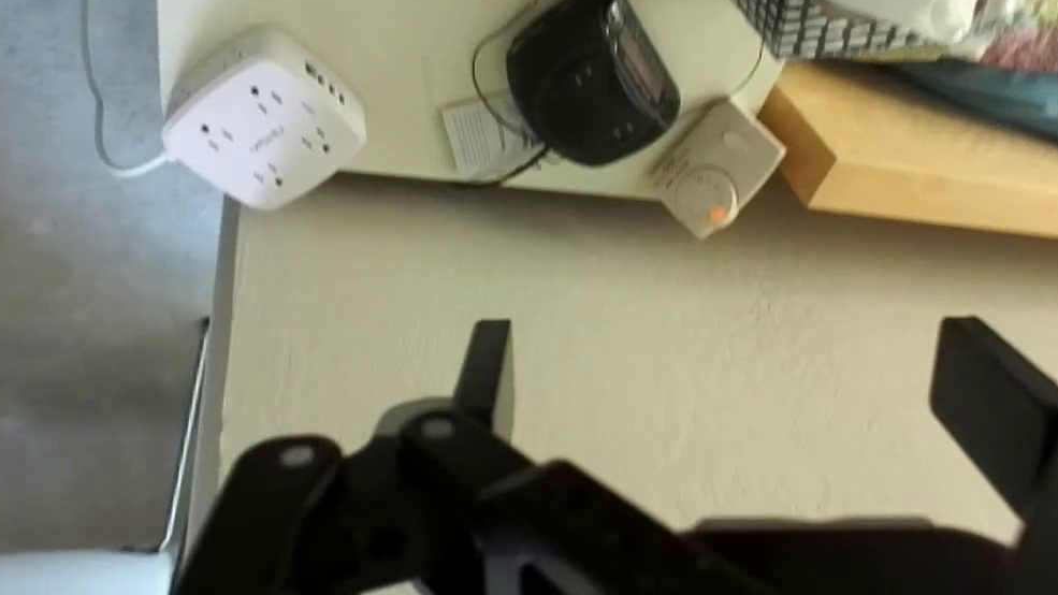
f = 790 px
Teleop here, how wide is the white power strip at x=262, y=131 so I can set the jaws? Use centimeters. 11.2 centimeters or so.
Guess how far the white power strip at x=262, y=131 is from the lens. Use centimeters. Close to 54.2 centimeters.
